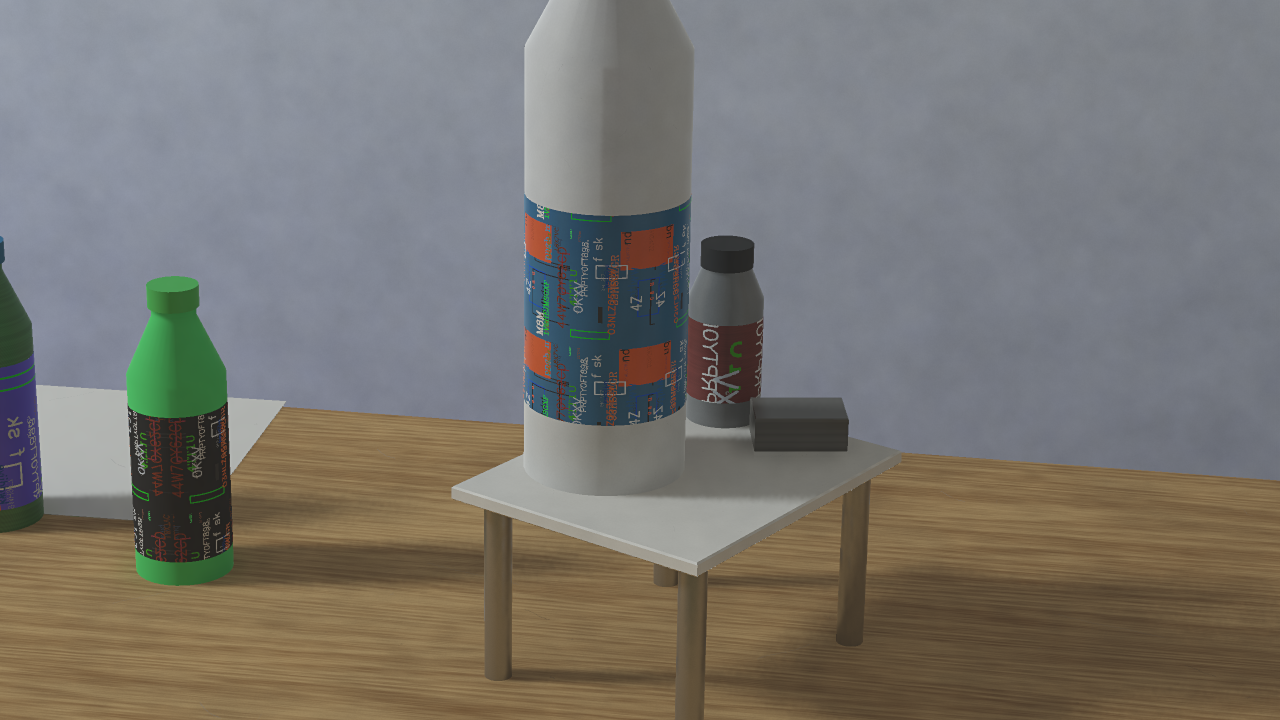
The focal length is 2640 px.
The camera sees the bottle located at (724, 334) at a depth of 5 feet.
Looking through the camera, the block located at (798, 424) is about 5 feet away.
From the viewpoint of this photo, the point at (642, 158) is 4 feet away.
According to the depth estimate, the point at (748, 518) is 5 feet from the camera.
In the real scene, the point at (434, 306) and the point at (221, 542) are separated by 2 feet, point to point.
